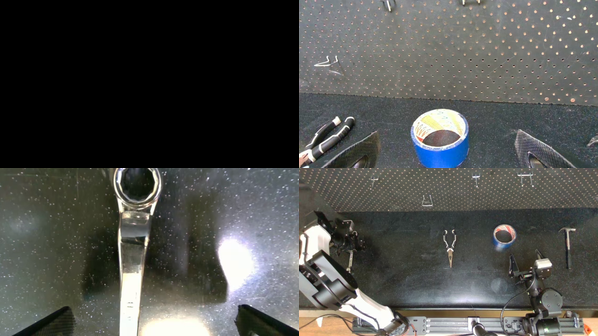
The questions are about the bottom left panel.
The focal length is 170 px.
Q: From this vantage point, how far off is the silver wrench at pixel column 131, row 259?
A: 0.09 m
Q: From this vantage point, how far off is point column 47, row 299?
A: 0.11 m
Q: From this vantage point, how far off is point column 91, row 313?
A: 0.11 m
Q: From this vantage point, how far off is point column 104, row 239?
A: 0.09 m
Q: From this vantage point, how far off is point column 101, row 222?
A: 0.09 m
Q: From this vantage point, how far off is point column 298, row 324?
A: 0.11 m
